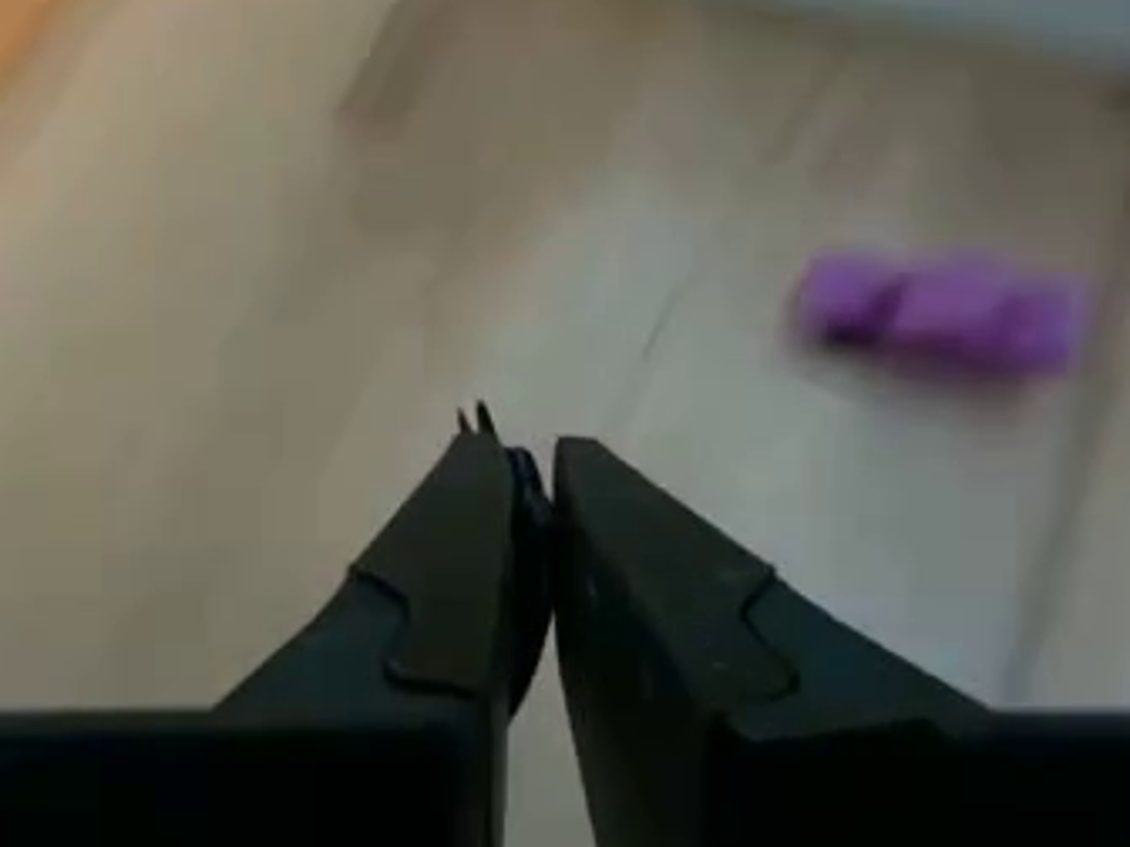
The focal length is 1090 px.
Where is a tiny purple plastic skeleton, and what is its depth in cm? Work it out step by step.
Location: (956, 314)
Edge pixels: (938, 363), (941, 259)
Apparent span = √((941 - 938)² + (363 - 259)²) = 104 px
Physical span ≈ 1.4 cm
Depth = focal length × physical span / apparent span = 1090 × 1.4 / 104 = 14.7 cm
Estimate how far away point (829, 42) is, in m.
0.17
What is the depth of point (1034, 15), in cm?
15.7
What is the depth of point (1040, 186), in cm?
15.9
